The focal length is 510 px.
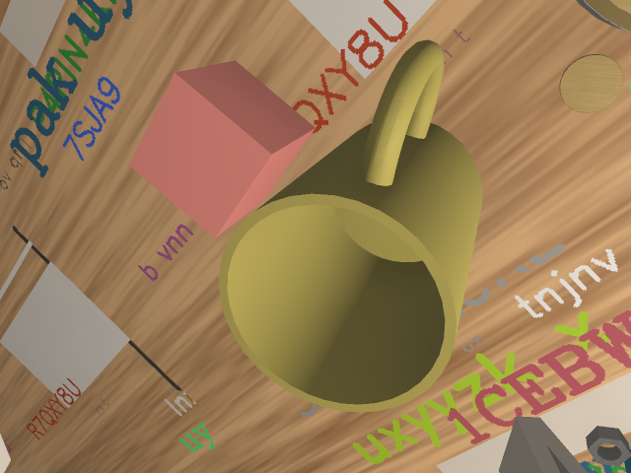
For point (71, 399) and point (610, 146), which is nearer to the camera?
point (610, 146)

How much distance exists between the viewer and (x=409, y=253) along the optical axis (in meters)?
0.246

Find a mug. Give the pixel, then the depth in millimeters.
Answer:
(352,273), 232 millimeters

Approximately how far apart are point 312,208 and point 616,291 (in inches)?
5.41

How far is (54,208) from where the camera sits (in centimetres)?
32.3

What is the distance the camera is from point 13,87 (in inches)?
11.64

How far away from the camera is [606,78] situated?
7.56 inches

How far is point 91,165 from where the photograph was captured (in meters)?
0.298

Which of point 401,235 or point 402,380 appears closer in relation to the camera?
point 401,235

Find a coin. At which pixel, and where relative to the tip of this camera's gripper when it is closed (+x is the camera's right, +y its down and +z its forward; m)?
[591,83], offset (0.117, -0.099, 0.090)

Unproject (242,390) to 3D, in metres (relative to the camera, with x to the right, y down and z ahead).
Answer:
(-0.047, 0.099, 0.329)

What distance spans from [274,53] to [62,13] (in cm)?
12.0

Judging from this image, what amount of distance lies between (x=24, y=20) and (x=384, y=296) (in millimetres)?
240

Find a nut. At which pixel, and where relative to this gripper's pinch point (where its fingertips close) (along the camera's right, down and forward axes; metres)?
(607,453), offset (0.155, 0.065, 0.147)

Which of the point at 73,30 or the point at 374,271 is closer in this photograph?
the point at 374,271

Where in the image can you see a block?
(219, 144)

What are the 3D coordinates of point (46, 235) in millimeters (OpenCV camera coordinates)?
(-175, -1, 335)

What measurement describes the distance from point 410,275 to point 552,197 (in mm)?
69

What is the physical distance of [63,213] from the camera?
0.322 metres

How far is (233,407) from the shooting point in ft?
1.108

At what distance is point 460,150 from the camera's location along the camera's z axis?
0.700 feet
